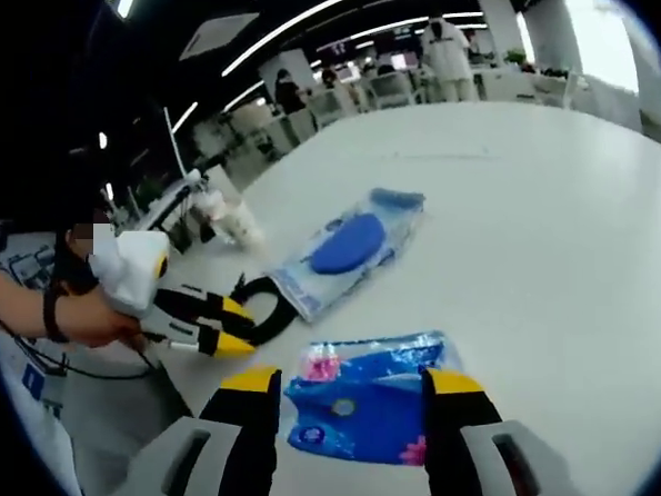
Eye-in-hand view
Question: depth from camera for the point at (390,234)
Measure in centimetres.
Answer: The depth is 28.2cm.

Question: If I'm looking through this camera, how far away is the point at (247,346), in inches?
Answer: 9.2in from the camera.

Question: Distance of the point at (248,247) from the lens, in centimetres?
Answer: Depth: 42.2cm.

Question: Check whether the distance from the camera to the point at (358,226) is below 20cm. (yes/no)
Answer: No.

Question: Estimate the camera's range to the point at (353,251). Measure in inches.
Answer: It's about 11.1in away.

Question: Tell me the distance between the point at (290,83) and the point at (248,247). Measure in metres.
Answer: About 3.137m.

